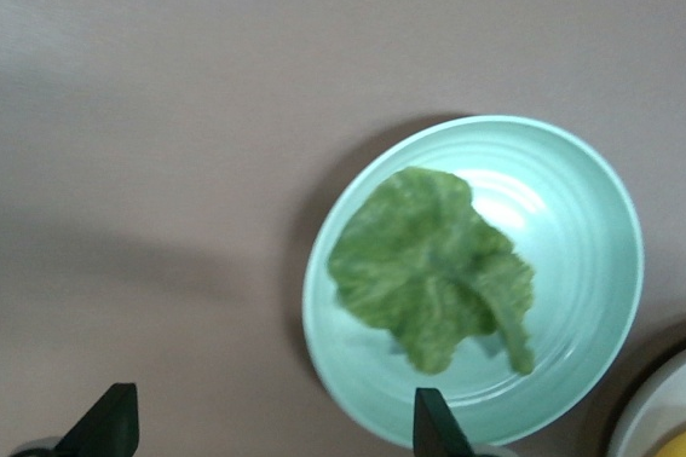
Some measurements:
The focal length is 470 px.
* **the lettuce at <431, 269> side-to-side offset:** 8 cm right
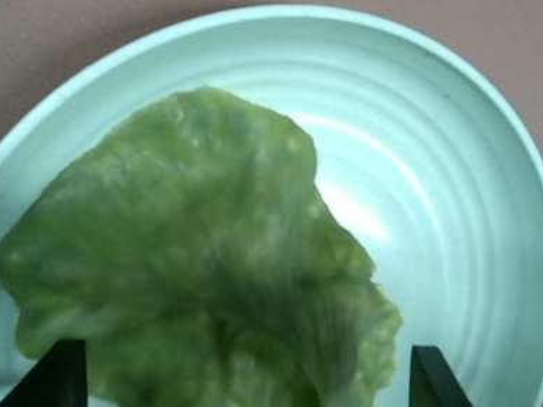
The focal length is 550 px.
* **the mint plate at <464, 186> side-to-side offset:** 7 cm right
